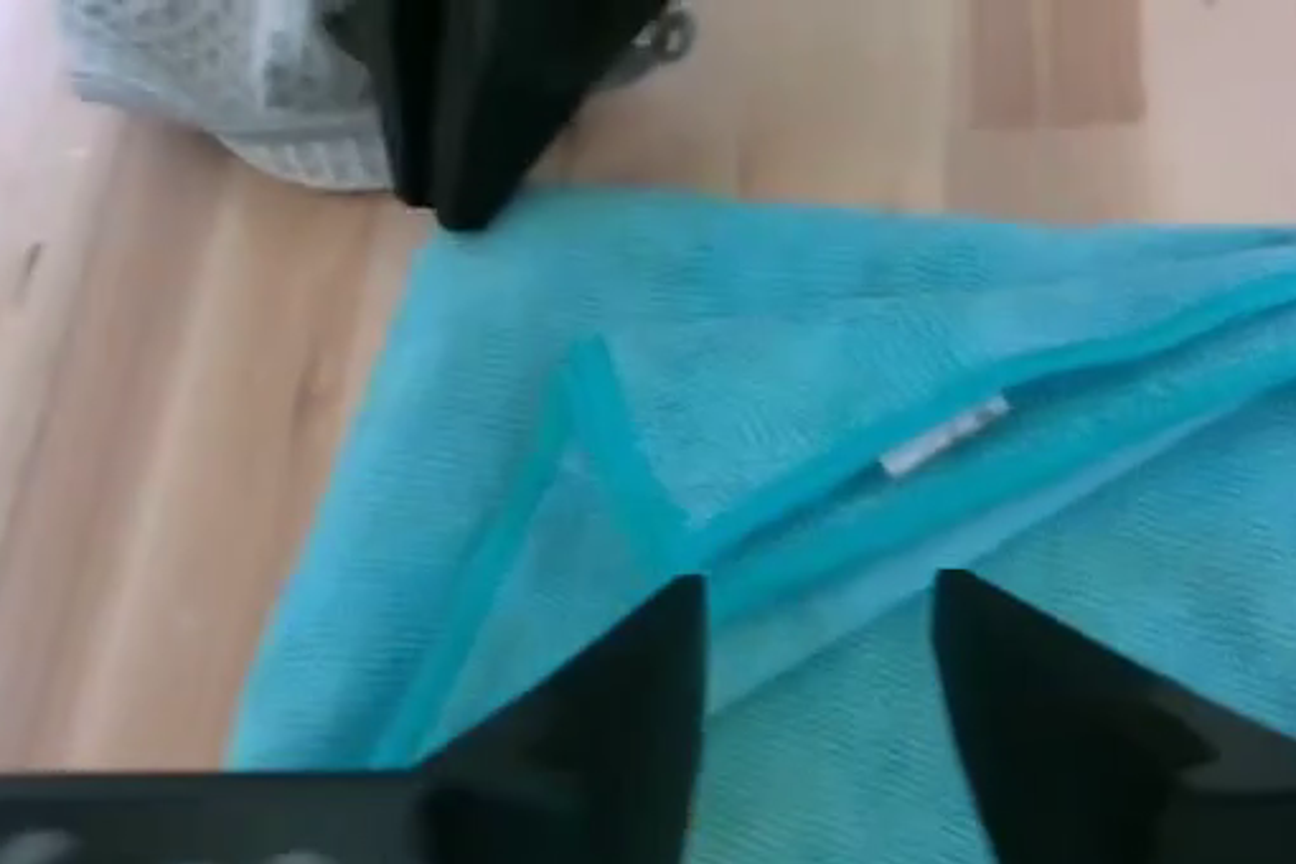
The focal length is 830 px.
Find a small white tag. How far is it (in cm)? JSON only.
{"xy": [941, 438], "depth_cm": 13.9}
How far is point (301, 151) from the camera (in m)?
0.191
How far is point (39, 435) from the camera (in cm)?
19.0
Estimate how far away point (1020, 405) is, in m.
0.142
